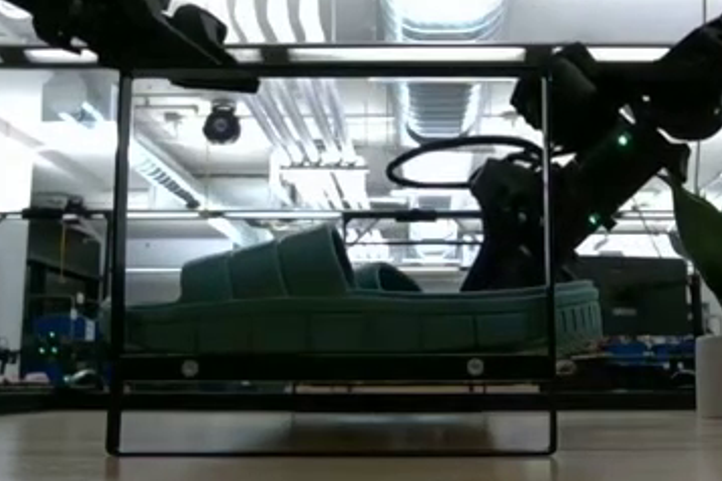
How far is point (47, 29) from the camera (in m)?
0.400
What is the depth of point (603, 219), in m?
0.540
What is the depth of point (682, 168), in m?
0.508
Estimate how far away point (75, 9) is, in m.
0.401
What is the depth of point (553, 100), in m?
0.540
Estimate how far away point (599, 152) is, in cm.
51.9
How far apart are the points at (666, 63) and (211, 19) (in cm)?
35.2
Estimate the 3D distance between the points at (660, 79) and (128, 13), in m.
0.372
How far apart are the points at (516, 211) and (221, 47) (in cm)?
25.8
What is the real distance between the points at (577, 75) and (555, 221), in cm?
12.4
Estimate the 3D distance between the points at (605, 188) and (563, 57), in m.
0.121
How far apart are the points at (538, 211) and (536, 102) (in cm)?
11.7
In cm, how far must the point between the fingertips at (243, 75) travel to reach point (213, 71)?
3.0
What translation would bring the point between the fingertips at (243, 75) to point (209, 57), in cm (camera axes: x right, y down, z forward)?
-1.5, -0.2, -2.9
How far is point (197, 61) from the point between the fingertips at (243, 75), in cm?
3.8
